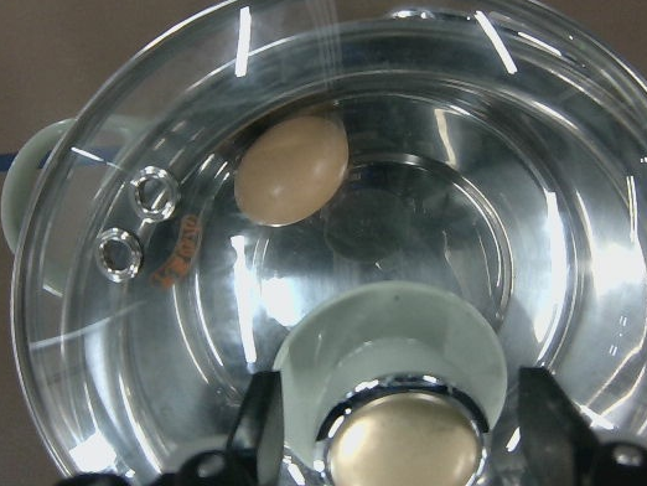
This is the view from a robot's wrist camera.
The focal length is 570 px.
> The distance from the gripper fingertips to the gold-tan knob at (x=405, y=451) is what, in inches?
0.8
